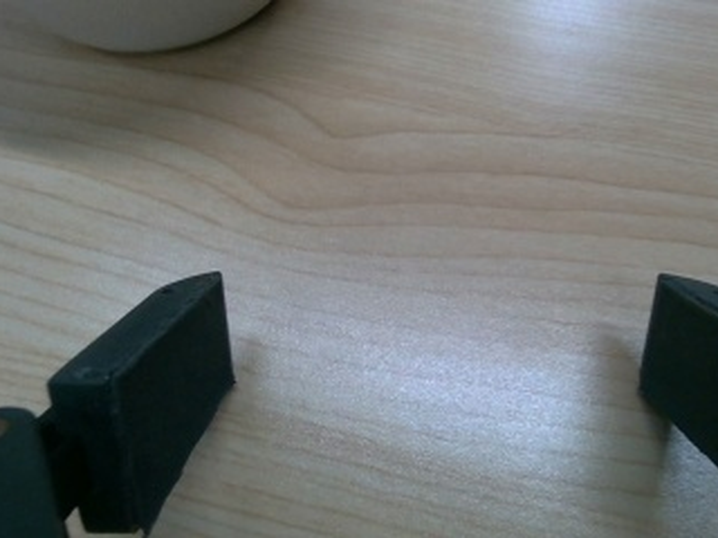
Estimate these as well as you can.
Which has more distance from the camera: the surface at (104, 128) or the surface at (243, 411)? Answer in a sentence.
It would be the surface at (104, 128).

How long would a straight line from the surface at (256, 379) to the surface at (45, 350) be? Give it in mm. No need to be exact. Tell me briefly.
roughly 47mm

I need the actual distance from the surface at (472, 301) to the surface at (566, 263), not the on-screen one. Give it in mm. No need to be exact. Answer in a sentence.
The distance is about 25mm.

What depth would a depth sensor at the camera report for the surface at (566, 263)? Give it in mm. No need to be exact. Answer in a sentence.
I'd estimate 111mm.

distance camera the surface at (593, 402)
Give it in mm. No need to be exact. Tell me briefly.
Somewhere near 96mm.

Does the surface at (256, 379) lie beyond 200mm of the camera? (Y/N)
N.

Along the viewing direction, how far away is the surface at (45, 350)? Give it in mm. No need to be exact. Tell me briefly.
Looks like 109mm.

